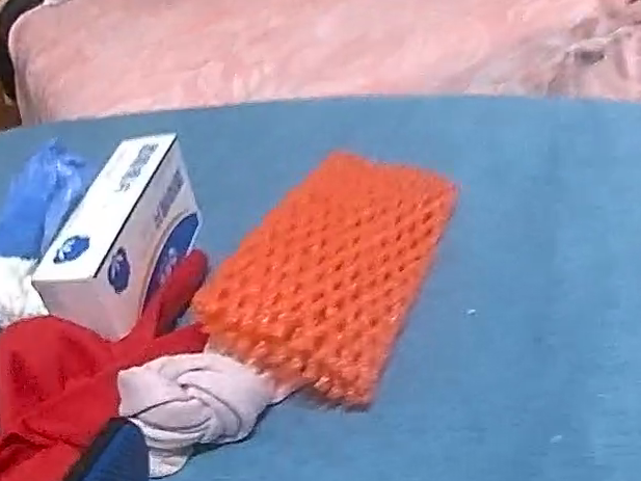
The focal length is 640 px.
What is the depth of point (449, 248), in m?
0.28
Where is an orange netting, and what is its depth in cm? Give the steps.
Pixel: (314, 295)
Edges: (252, 231), (412, 301)
Size in pixels = √((412 - 252)² + (301 - 231)²) = 175 px
Real size ≈ 6.6 cm
Distance from the camera = focal length · real size / size in pixels = 640 · 6.6 / 175 = 24.1 cm
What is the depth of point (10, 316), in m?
0.23
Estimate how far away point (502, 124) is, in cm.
35.7
